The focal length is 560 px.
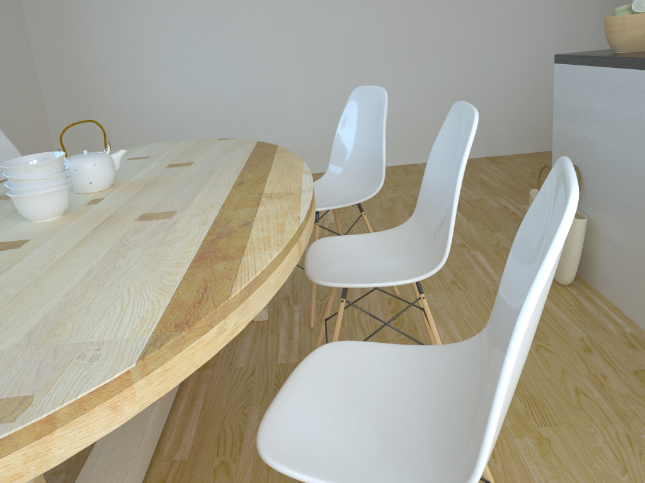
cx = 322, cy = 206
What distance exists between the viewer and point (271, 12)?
4560mm

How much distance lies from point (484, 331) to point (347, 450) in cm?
37

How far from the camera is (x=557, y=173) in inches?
33.2

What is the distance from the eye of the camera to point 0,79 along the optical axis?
4.10 metres

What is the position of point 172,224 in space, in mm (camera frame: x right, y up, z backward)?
(-342, -42, -1274)

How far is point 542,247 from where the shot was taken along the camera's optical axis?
0.86 meters

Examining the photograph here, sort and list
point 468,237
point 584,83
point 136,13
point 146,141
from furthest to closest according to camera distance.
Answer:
point 146,141, point 136,13, point 468,237, point 584,83

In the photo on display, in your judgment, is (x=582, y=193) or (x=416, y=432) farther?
(x=582, y=193)

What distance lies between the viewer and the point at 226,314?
0.86 m

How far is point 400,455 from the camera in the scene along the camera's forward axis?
2.91ft

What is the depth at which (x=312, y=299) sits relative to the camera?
225cm

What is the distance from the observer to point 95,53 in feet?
15.2

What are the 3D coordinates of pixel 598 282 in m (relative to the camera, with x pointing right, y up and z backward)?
(1.15, -0.31, -2.31)

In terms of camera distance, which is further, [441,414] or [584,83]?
[584,83]

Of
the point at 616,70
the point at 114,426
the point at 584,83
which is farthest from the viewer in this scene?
the point at 584,83

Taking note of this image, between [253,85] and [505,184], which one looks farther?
[253,85]

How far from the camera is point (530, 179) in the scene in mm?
4088

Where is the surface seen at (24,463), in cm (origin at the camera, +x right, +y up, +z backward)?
(-32, -28, -61)

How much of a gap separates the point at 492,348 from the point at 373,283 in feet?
1.57

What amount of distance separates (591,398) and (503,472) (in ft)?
1.43

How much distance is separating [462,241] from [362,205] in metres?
0.99

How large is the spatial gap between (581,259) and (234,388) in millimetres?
1591

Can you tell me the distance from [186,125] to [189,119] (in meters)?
0.05
